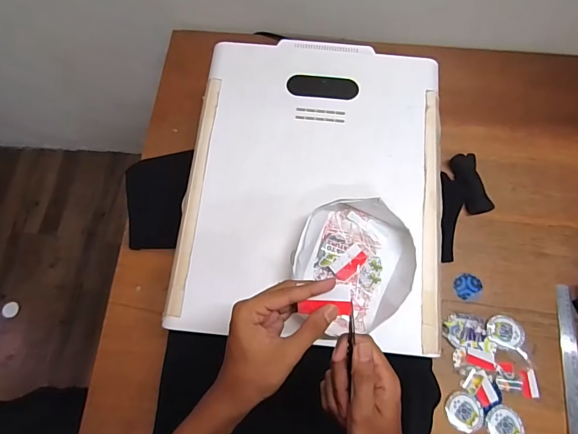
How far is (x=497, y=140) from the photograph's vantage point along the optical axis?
82.9 centimetres

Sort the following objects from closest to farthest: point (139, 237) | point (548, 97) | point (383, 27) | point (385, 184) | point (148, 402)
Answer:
point (385, 184) → point (148, 402) → point (139, 237) → point (548, 97) → point (383, 27)

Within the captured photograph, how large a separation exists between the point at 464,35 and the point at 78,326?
5.387 ft

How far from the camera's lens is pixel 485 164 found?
79.8cm

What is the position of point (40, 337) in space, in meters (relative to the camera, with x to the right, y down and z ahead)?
(-0.955, 0.463, 1.482)

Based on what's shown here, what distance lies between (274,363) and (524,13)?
0.950m

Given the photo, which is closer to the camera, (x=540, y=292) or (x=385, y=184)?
(x=385, y=184)

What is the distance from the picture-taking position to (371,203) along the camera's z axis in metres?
0.560

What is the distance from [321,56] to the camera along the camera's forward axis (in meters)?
0.688

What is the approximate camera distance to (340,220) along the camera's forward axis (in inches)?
23.14

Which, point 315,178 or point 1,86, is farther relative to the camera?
point 1,86

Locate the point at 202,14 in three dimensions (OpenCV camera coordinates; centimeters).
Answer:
(-28.0, -65.3, 124.4)

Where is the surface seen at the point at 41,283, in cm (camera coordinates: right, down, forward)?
(-99.9, 26.9, 155.3)

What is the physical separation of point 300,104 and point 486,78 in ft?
1.617

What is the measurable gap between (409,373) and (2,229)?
1.748 metres

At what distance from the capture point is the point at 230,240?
0.594 metres

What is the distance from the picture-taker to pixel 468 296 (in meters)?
0.730

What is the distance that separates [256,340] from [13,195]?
5.841 feet

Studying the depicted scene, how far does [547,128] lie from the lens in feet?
2.750

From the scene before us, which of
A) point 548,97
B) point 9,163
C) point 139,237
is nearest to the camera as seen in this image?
point 139,237

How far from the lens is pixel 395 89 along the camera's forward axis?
2.176 feet

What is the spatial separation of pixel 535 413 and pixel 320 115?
630 mm
